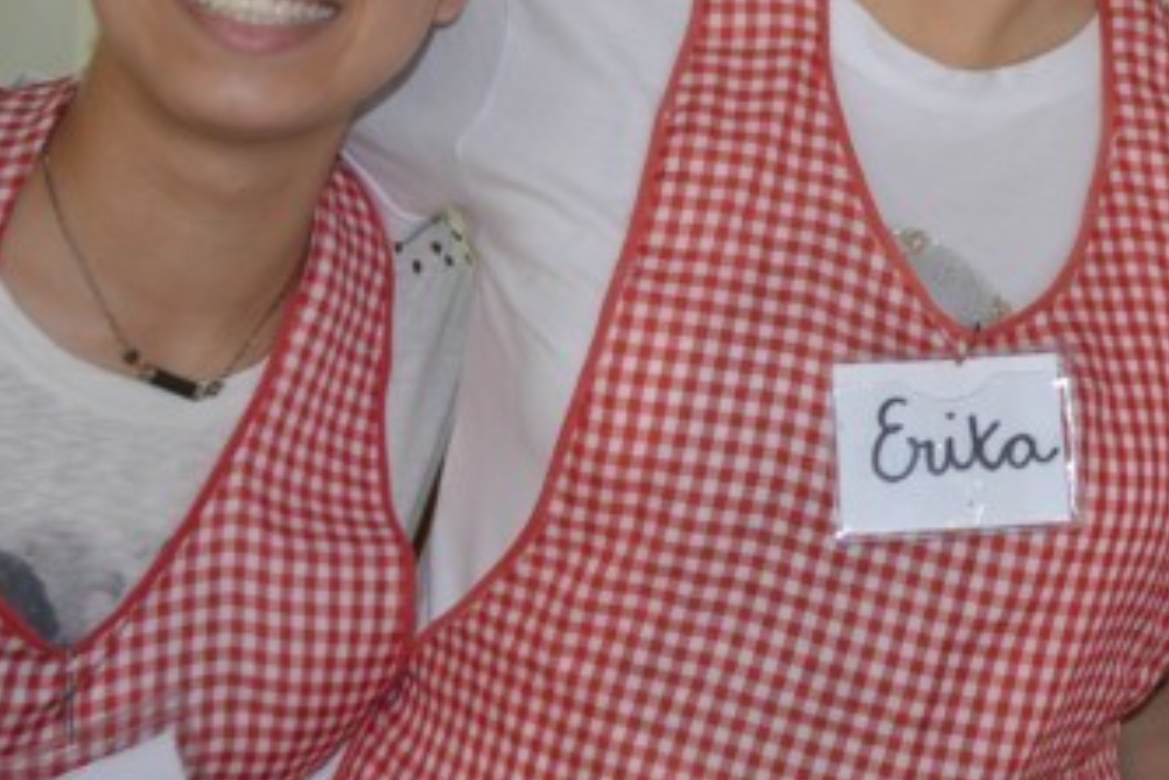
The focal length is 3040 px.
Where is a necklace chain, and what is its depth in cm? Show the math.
Pixel: (131, 344)
Edges: (33, 173), (246, 362)
Span in the image = √((246 − 33)² + (362 − 173)²) = 285 px
Real span ≈ 11.0 cm
Depth = focal length × real span / span in the image = 3040 × 11.0 / 285 = 117.3 cm
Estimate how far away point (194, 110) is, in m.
1.129
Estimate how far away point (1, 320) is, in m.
1.152
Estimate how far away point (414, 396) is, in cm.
123.9
